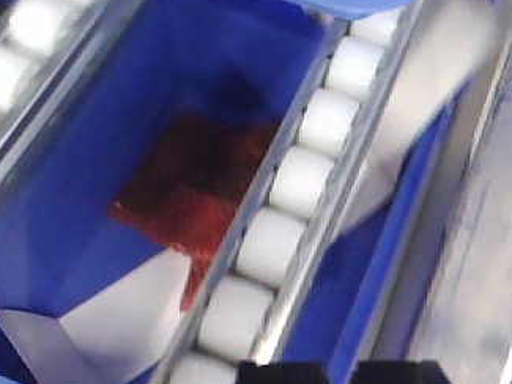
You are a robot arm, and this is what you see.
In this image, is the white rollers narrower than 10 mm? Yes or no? no
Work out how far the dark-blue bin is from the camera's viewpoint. 833 mm
